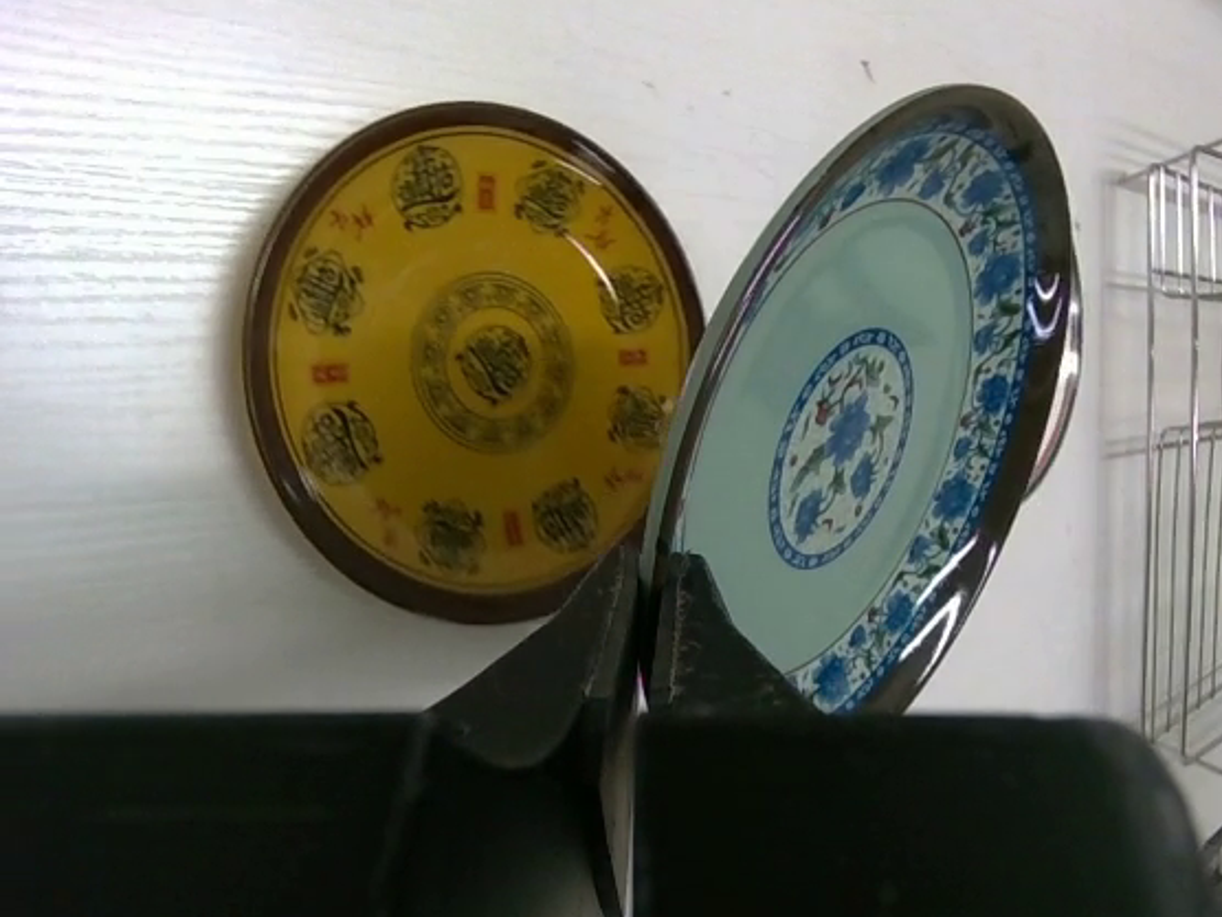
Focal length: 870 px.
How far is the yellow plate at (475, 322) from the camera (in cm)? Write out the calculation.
Actual span ≈ 14.6 cm
Edges: (386, 596), (536, 116)
Span in pixels = sqrt((536 - 386)^2 + (596 - 116)^2) = 503 px
Depth = focal length * actual span / span in pixels = 870 * 14.6 / 503 = 25.3 cm
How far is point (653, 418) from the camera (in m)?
0.30
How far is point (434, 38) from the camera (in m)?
0.25
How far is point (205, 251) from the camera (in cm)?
21.4
